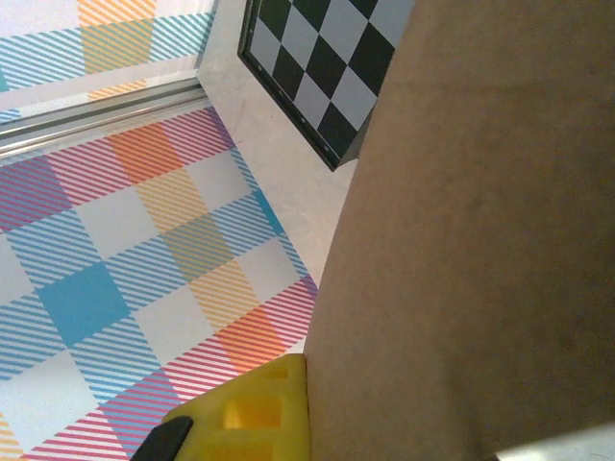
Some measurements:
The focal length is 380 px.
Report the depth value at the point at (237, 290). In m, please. 0.61 m.
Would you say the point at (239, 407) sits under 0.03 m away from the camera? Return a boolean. False
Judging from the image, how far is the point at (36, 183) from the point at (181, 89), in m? 0.26 m.
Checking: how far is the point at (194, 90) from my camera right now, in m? 0.64 m.
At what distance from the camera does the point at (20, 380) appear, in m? 0.46 m.
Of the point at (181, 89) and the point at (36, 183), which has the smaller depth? The point at (36, 183).
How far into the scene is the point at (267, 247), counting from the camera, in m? 0.65 m.
